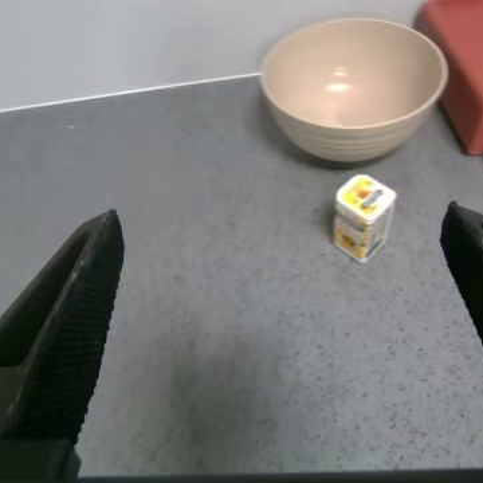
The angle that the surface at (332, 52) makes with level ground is 58 degrees.
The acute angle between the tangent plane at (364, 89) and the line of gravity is 52 degrees.
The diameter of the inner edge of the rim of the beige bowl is 0.19 metres.
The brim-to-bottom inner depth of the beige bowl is 0.08 metres.
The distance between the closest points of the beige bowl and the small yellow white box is 0.05 metres.
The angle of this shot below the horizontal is 55 degrees.
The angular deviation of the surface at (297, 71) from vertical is 31 degrees.
